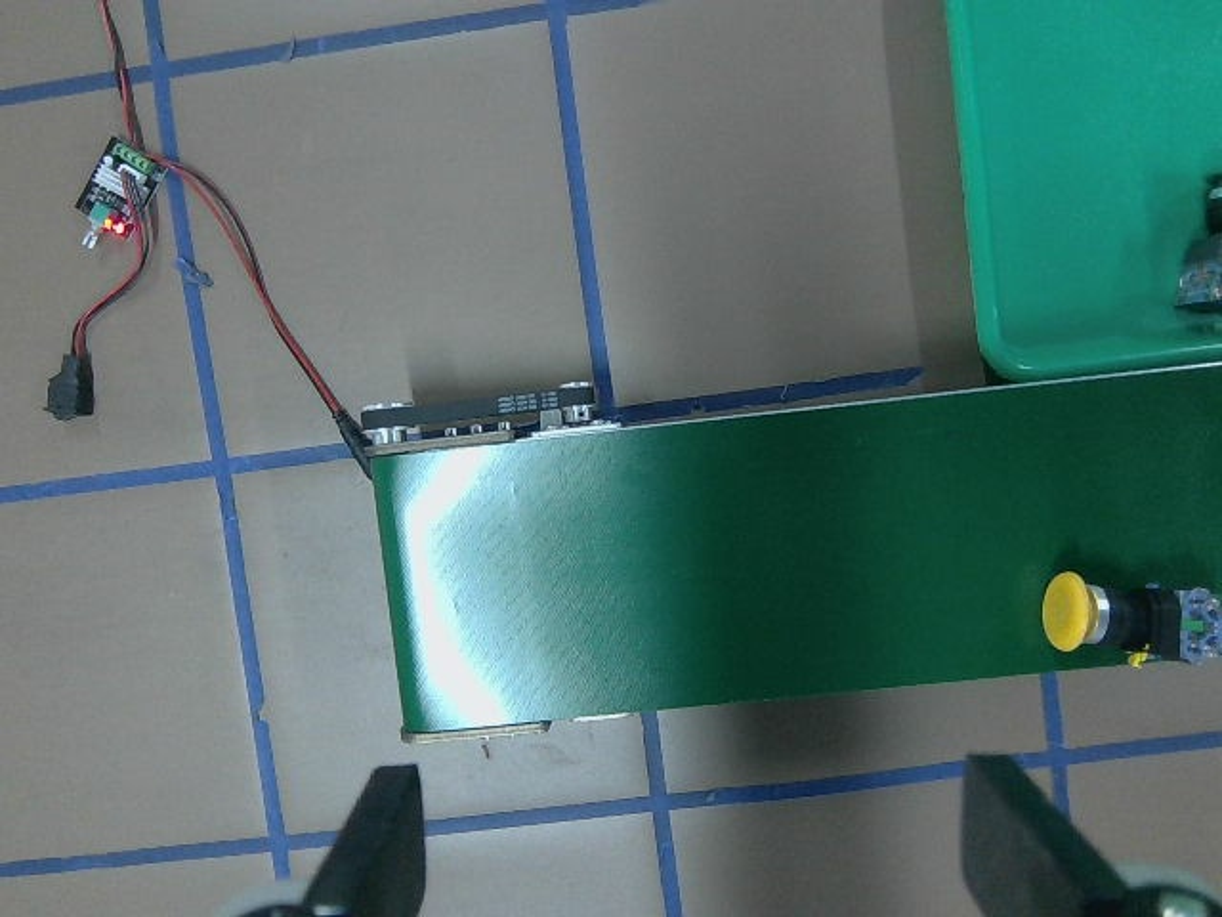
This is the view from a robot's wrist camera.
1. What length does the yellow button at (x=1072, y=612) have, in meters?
At full length, the yellow button at (x=1072, y=612) measures close to 0.038 m.
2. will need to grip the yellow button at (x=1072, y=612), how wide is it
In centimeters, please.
The physical width of the yellow button at (x=1072, y=612) comes out to 2.6 cm.
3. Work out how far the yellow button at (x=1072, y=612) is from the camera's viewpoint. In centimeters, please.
The yellow button at (x=1072, y=612) sits 43.2 cm from the camera.
